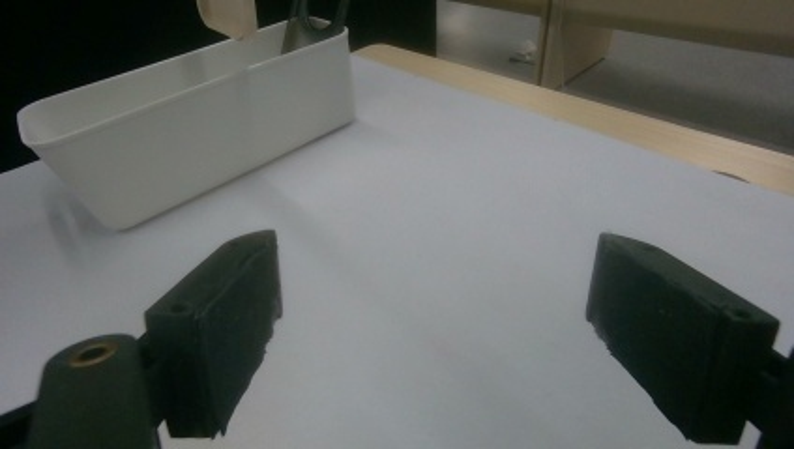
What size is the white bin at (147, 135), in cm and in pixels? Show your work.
Real span ~ 25.5 cm
Edges: (56, 172), (348, 78)
Span in the image = sqrt((348 - 56)**2 + (172 - 78)**2) = 307 px
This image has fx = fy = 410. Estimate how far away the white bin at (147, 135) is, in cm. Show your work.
Distance = focal length * real span / span in the image = 410 * 25.5 / 307 = 34.1 cm
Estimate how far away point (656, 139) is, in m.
0.409
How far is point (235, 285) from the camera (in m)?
0.073
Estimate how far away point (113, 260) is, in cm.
32.3
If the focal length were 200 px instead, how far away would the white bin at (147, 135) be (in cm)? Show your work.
Distance = focal length * real span / span in the image = 200 * 25.5 / 307 = 16.6 cm
